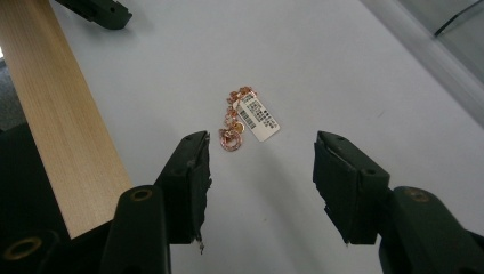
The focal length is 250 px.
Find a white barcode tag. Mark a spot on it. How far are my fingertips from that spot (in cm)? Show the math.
Where the fingertips would meet: pixel (261, 151), depth ≈ 11.2 cm
White barcode tag: pixel (259, 120), depth ≈ 15.4 cm
Ahead = object depth - fingertip depth = 15.4 - 11.2 = 4.2 cm
Right of the fingertips ≈ 0.2 cm
Down from the fingertips ≈ -1.7 cm
Distance = √(ahead² + right² + down²) = √(4.2² + 0.2² + (-1.7)²) = 4.5 cm
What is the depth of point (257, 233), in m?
0.14
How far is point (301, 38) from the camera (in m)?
0.17
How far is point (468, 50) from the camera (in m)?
0.16
